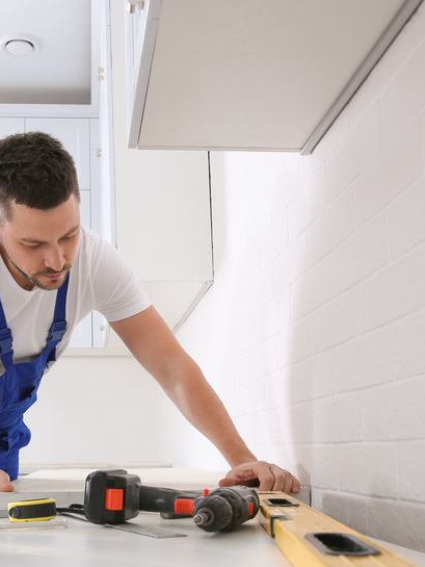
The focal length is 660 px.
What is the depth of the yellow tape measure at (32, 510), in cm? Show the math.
Edges: (8, 512), (56, 509)
Actual span ≈ 7.2 cm
Span in pixels = √((56 - 8)² + (512 - 509)²) = 48 px
Depth = focal length × actual span / span in pixels = 660 × 7.2 / 48 = 99.0 cm
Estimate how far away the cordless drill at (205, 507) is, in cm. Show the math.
Edges: (83, 494), (259, 508)
Actual span ≈ 26.0 cm
Span in pixels = √((259 - 83)² + (508 - 494)²) = 177 px
Depth = focal length × actual span / span in pixels = 660 × 26.0 / 177 = 96.9 cm
